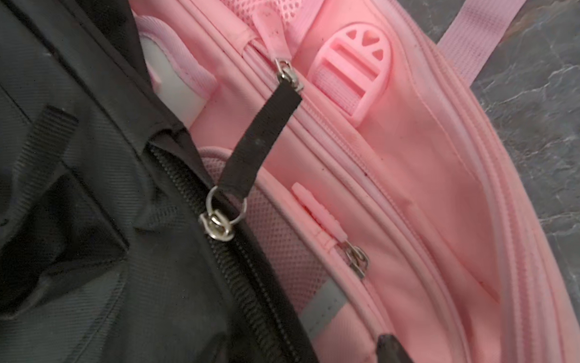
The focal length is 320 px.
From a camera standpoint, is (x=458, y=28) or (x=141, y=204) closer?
(x=141, y=204)

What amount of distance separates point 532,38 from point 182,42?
0.544 feet

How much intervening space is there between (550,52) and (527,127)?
0.115ft

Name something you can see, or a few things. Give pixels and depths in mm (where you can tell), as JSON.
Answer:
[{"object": "pink backpack", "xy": [406, 169], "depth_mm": 136}, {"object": "slider", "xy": [215, 226], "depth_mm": 106}, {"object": "black backpack", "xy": [7, 188]}]

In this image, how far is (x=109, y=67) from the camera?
0.12 meters

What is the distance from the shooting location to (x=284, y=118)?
12.2cm

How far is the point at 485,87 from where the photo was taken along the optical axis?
0.515 ft

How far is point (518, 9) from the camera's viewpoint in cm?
15.3

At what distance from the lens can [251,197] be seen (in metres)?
0.13

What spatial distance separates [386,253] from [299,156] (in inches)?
1.98

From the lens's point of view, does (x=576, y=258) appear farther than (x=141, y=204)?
Yes

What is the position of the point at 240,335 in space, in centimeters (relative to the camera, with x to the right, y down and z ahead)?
(-1.5, 4.3, 9.8)

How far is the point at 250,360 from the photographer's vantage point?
0.10 m

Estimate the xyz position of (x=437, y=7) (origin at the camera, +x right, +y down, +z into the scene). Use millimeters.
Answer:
(79, -87, 167)

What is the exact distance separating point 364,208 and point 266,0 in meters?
0.09

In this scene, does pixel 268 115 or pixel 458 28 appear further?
pixel 458 28

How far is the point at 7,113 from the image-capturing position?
125mm

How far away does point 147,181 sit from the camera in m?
0.12
